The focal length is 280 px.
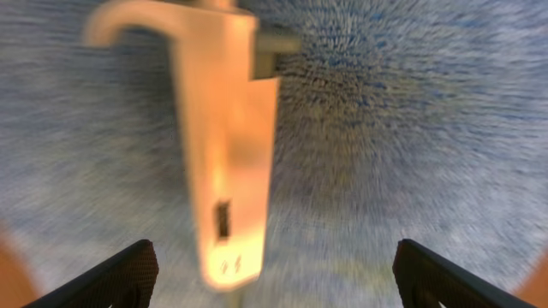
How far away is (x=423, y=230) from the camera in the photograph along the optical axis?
0.464 feet

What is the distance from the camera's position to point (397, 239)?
14.6 cm

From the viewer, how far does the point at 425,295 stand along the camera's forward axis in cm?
7.3

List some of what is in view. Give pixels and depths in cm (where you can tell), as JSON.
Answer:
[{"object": "white pipette", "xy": [228, 162]}, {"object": "blue cloth", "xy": [411, 128], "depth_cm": 11.4}]

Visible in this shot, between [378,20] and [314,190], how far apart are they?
0.251 feet

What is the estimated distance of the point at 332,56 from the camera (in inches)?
4.06

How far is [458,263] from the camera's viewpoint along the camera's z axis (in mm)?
151

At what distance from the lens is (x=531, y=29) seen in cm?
9.3

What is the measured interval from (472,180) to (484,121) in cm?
3.0

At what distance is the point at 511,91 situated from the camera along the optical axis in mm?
103

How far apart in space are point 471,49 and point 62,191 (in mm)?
200

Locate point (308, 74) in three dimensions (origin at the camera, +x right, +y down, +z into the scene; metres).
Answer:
(0.015, -0.031, 0.107)

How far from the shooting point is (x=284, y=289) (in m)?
0.175

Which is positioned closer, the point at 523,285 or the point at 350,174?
the point at 350,174

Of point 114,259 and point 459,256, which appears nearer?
point 114,259

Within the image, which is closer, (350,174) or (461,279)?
(461,279)

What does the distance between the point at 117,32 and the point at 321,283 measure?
0.167 m

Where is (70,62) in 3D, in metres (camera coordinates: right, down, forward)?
(-0.082, -0.038, 0.113)
